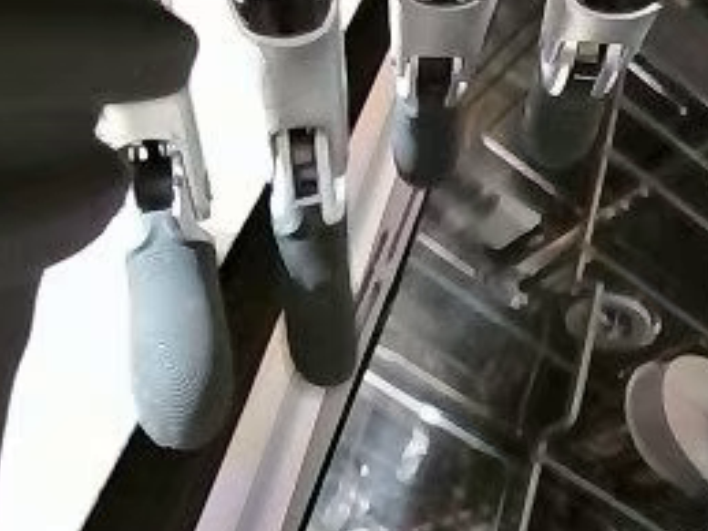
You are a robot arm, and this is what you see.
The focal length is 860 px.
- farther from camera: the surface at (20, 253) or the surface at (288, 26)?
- The surface at (288, 26) is the farther one.
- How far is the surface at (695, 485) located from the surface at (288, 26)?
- roughly 9.3 inches
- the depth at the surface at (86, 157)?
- Estimated at 2.4 inches.
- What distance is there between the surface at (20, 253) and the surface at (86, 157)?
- It's about 0.3 inches.
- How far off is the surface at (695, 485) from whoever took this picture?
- I'd estimate 11.9 inches.
